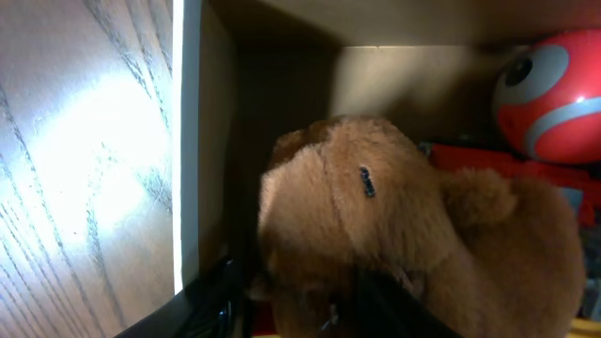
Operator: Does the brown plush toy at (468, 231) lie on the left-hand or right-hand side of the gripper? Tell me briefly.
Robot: To grasp the brown plush toy at (468, 231), the jaws have to slide right.
